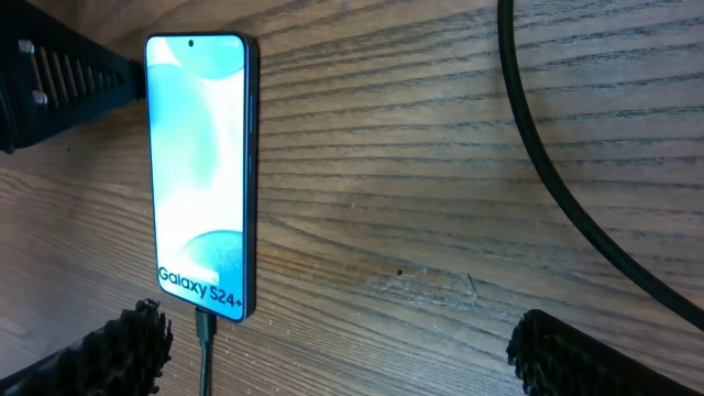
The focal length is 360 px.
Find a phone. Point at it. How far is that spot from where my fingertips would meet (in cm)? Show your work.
Where the fingertips would meet: at (348, 327), depth ≈ 9.5 cm
Phone: at (201, 67), depth ≈ 18.3 cm
Ahead = object depth - fingertip depth = 18.3 - 9.5 = 8.8 cm
Right of the fingertips ≈ -7.6 cm
Down from the fingertips ≈ -10.1 cm
Total distance = √(ahead² + right² + down²) = √(8.8² + (-7.6)² + (-10.1)²) = 15.4 cm
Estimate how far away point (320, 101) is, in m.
0.167
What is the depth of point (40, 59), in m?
0.154
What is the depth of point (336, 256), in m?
0.180
